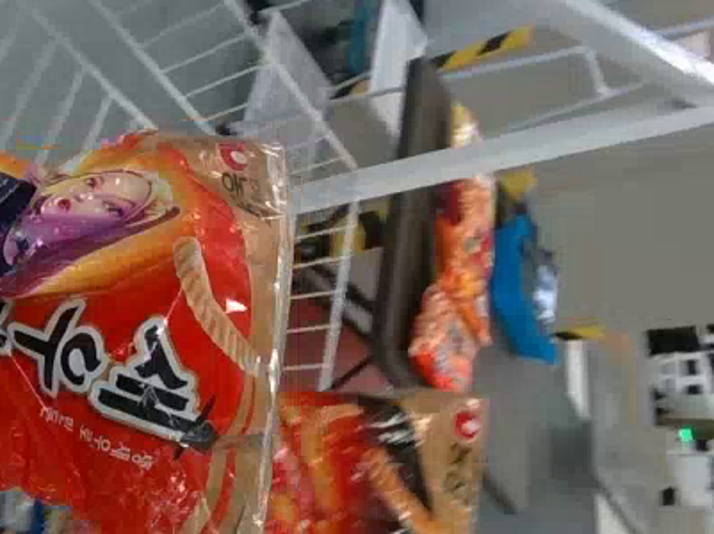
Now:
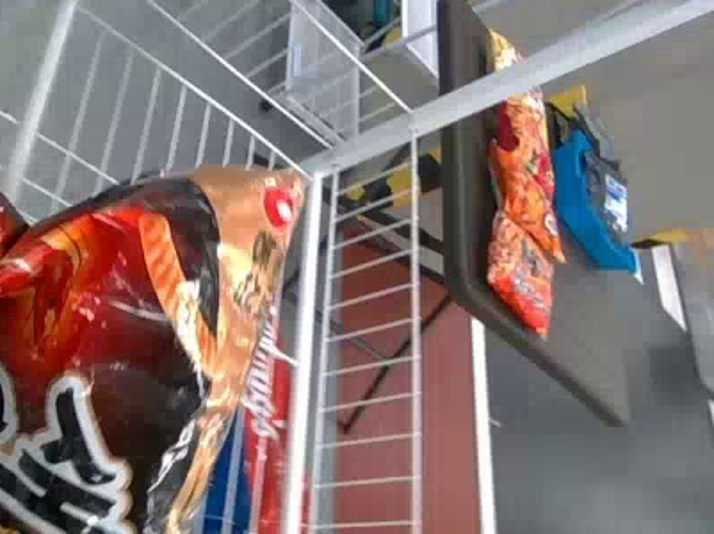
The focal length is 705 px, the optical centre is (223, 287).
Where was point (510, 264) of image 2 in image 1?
[435, 339]
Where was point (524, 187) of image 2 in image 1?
[461, 264]
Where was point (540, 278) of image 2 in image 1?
[462, 358]
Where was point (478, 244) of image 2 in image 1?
[406, 314]
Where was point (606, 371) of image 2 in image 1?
[510, 458]
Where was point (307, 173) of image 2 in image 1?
hidden
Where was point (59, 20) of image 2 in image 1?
out of view
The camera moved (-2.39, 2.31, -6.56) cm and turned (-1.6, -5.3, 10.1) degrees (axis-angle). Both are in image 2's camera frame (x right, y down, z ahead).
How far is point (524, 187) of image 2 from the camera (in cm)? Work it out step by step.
In image 1: (461, 264)
Lens distortion: small
Without the rotation = (461, 264) rotated by (1.6, 5.3, -10.1) degrees = (527, 194)
Shift in y = 194 - 187 = 7 px, too small to triangulate
Depth by eye: about 132.6 cm
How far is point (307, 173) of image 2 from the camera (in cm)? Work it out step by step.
In image 1: hidden, so can't triangulate
Depth by eye: about 61.0 cm
